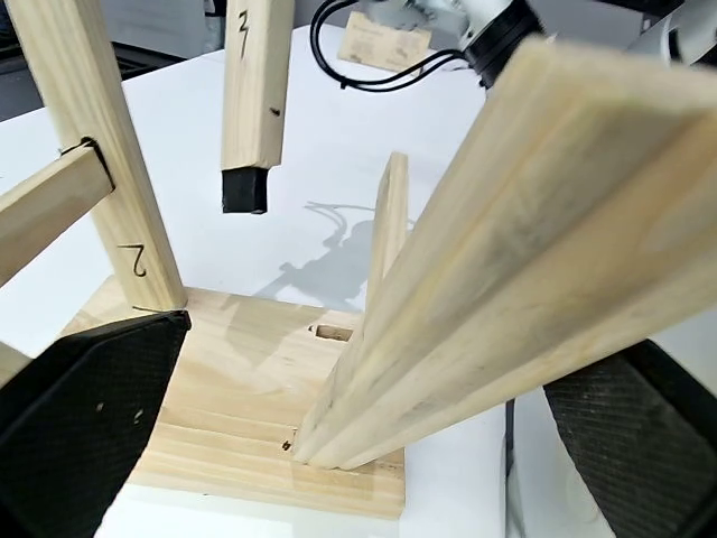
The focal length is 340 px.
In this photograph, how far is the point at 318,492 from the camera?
0.182m

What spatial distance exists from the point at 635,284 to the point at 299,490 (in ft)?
0.596

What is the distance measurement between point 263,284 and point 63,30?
20.6 centimetres

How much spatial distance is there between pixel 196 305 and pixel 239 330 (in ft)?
0.133

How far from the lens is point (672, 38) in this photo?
28.6 centimetres

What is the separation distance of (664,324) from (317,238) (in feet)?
1.094

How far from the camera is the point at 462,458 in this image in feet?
0.749

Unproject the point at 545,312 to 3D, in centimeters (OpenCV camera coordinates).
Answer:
(3.5, 0.4, 6.3)

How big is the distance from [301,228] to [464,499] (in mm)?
293

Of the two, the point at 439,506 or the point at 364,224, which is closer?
the point at 439,506

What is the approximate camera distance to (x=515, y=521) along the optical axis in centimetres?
19.7

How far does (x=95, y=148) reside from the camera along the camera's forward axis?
0.565 ft

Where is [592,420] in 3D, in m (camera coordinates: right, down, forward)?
(0.045, 0.025, 0.066)

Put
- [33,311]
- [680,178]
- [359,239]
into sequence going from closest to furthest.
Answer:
[680,178], [33,311], [359,239]

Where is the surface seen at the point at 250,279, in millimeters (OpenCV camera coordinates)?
(-101, -12, 317)

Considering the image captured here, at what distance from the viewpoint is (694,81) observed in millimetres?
43

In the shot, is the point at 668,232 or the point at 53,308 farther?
the point at 53,308

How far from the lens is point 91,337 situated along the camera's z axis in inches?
2.61

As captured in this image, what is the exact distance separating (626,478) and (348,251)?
1.052 feet

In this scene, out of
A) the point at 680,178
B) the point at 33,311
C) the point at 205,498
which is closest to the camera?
the point at 680,178

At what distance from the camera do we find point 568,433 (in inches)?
2.85

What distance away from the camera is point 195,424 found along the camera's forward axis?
0.197 metres

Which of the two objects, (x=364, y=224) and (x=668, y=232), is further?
(x=364, y=224)
